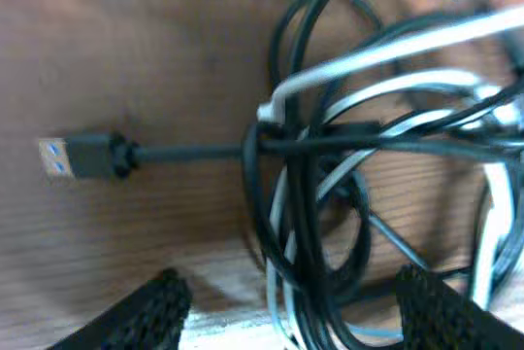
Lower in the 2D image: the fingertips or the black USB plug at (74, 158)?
the fingertips
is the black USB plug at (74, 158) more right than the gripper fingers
no
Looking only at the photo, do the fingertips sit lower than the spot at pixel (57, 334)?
no
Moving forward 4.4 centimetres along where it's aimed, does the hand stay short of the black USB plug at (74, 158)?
no
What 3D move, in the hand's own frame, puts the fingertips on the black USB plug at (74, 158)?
7.1 centimetres left / 3.1 centimetres up / 2.5 centimetres forward
